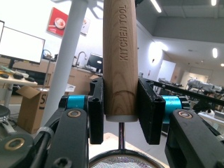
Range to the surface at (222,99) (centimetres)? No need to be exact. ~105 cm
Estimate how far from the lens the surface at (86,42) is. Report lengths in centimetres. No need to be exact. ~383 cm
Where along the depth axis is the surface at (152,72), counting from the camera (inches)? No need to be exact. ~234 in
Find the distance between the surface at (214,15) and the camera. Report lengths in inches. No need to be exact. ~194 in
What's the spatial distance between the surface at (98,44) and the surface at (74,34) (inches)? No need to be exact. ~165 in
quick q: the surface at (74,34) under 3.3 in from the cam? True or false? false
